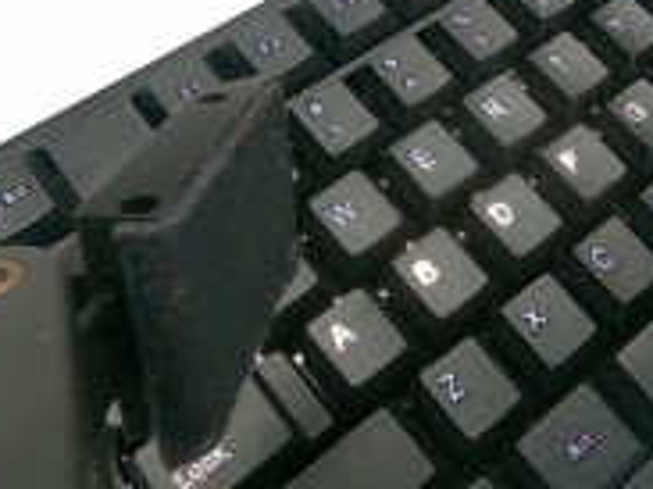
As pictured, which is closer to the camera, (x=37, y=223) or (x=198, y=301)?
(x=198, y=301)

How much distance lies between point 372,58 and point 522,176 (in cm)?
4.0

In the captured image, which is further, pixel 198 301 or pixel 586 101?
pixel 586 101

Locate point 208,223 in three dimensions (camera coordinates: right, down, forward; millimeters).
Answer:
(-12, -2, 85)

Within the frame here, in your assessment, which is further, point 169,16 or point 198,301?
point 169,16

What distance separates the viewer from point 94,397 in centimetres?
7.2

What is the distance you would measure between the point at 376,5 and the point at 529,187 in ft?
0.17

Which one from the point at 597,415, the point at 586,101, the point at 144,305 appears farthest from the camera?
the point at 586,101

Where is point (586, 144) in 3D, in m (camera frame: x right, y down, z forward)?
(0.052, -0.020, 0.149)

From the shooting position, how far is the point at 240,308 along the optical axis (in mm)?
95

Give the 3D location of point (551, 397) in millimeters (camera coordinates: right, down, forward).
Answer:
(40, 27, 134)

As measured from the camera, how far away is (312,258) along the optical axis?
146 mm

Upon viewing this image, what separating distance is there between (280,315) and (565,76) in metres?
0.08

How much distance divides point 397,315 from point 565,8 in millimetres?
80

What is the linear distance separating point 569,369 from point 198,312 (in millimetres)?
76

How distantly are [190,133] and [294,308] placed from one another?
0.05m

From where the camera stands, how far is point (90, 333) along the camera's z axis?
0.255 feet

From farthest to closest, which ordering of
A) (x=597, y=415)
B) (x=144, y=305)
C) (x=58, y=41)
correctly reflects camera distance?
1. (x=58, y=41)
2. (x=597, y=415)
3. (x=144, y=305)

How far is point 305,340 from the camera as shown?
13.8 centimetres

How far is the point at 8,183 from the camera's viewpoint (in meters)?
0.15

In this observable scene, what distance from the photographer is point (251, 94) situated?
0.335 feet

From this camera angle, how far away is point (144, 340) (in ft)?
0.27

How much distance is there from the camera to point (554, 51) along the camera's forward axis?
158 millimetres
